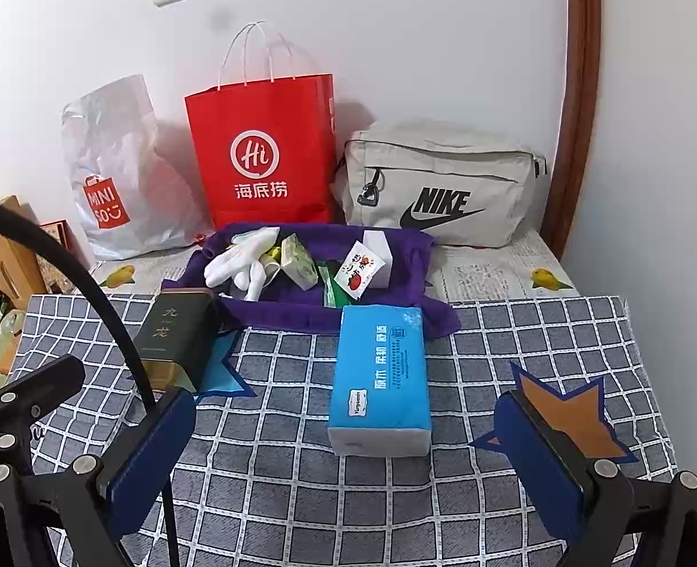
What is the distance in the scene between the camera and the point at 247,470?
0.29 metres

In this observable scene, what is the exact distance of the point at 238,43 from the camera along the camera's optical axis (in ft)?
1.75

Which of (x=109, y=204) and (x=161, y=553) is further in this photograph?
(x=109, y=204)

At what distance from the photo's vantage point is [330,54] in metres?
0.55

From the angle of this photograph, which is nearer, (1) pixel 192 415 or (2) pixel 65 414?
(1) pixel 192 415

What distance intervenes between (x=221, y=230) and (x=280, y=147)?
17.8cm

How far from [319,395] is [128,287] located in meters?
0.40

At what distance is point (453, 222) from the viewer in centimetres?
55.9

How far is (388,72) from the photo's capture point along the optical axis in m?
0.58

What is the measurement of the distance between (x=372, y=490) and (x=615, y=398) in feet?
1.00

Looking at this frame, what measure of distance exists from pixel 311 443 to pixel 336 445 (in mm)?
33

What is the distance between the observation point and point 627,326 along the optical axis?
1.265 feet

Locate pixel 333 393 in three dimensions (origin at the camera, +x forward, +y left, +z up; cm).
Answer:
(30.2, 1.3, -9.8)

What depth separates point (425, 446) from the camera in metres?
0.28

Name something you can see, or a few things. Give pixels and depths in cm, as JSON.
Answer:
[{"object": "blue tissue pack", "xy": [380, 375], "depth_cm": 31.0}]

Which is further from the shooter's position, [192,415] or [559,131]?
[559,131]

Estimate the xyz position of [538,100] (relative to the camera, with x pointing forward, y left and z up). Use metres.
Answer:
(0.583, -0.398, 0.384)

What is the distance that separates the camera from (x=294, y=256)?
1.535 ft
